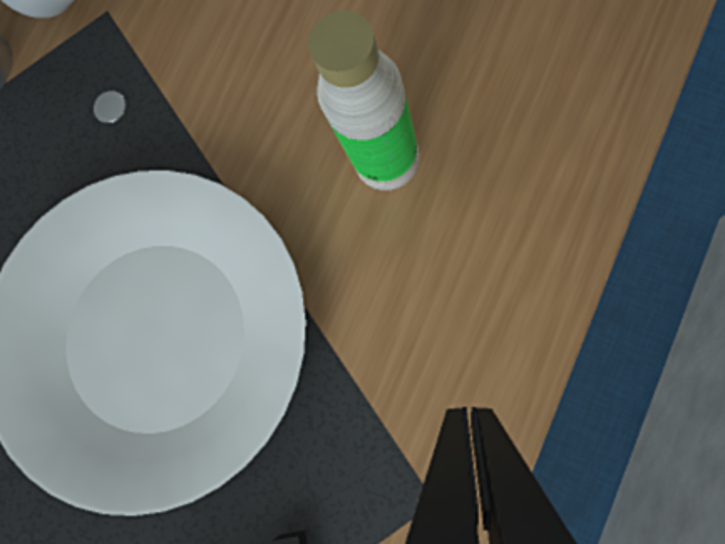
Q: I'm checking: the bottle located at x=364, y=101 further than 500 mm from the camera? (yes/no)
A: No.
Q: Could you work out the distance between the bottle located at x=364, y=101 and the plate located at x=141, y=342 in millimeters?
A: 225
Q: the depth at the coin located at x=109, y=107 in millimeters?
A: 415
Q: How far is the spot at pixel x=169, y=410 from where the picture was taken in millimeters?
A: 352
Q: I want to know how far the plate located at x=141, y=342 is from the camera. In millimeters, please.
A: 367
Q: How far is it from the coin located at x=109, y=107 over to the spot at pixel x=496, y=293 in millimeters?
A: 313
